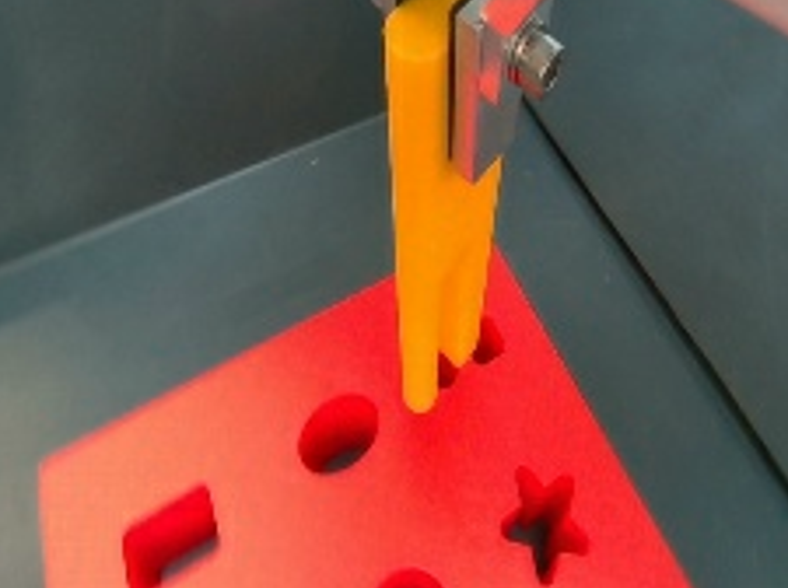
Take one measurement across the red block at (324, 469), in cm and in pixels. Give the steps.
True size ≈ 25.3 cm
Edges: (43, 469), (621, 469)
Size in the image = 621 - 43 = 578 px
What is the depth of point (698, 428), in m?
0.310
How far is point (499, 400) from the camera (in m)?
0.259
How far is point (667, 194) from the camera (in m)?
0.349
